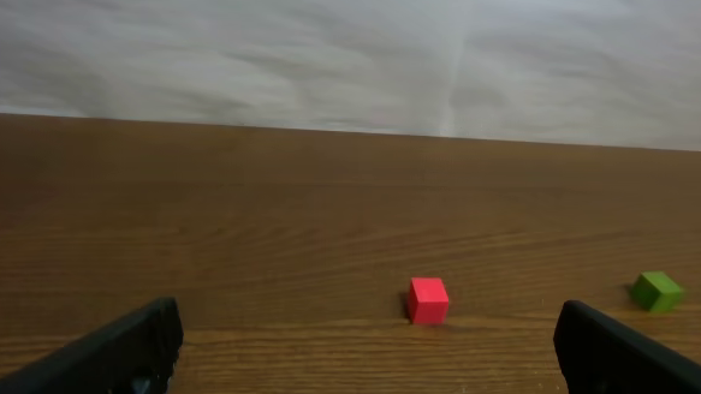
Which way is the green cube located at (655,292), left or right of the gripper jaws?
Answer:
right
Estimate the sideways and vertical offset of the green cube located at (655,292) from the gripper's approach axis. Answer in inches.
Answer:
right by 10.2 inches and down by 7.1 inches
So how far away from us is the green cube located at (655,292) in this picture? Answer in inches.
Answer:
14.1 inches
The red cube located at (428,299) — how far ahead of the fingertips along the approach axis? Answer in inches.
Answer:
6.7 inches
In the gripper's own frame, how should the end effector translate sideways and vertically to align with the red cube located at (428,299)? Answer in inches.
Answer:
right by 1.6 inches and down by 6.0 inches
